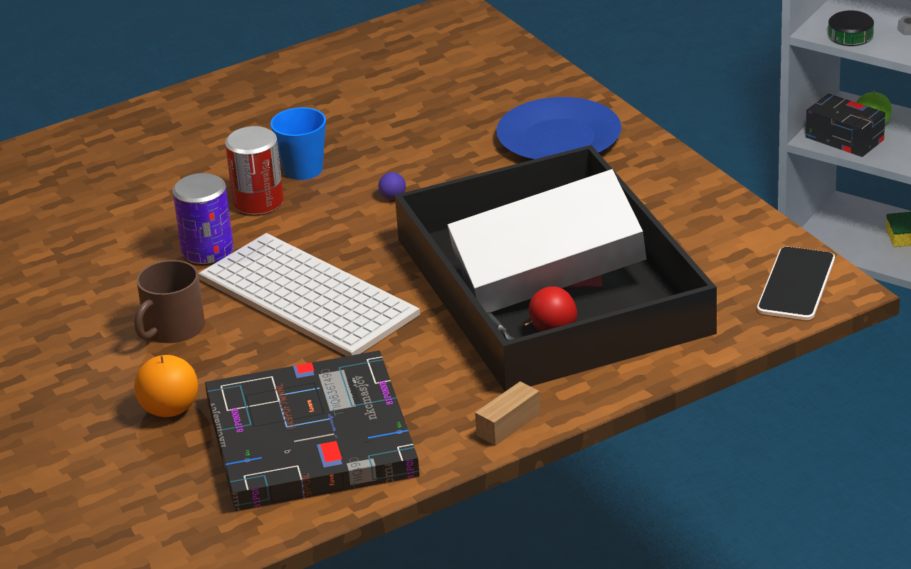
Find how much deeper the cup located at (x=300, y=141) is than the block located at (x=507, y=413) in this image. Roughly 0.51 meters.
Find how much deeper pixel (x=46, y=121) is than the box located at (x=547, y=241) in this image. Roughly 2.27 meters.
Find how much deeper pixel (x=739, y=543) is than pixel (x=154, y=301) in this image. Roughly 0.95 meters.
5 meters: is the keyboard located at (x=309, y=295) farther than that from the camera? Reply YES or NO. NO.
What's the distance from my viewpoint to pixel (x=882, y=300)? Roughly 3.25 meters.
